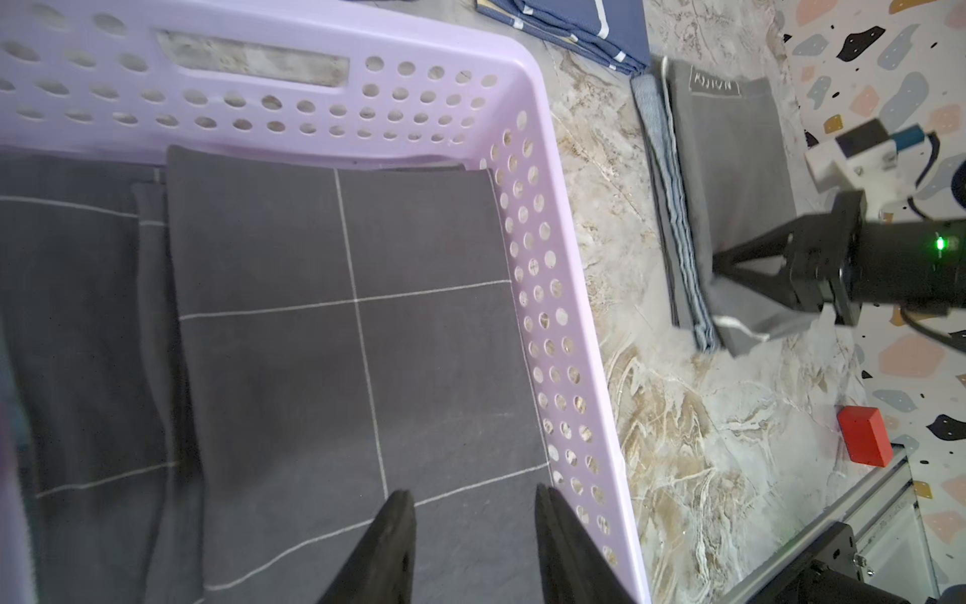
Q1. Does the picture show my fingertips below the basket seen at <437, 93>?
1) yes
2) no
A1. 1

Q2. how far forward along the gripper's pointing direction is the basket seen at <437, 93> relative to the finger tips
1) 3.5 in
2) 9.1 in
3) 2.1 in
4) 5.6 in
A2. 4

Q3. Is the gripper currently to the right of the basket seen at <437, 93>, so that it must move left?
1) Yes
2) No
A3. 1

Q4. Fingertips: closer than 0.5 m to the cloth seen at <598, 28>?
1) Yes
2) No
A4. 1

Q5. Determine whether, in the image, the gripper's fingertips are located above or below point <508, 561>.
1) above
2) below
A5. 1

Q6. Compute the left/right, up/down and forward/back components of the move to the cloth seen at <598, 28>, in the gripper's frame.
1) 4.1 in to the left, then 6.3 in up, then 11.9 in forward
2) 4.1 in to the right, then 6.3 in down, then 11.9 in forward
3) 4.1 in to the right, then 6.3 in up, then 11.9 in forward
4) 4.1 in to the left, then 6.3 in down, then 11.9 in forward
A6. 3

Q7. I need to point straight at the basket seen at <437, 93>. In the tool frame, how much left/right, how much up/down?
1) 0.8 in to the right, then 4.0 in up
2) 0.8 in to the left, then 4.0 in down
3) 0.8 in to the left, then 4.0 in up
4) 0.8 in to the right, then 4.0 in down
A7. 3

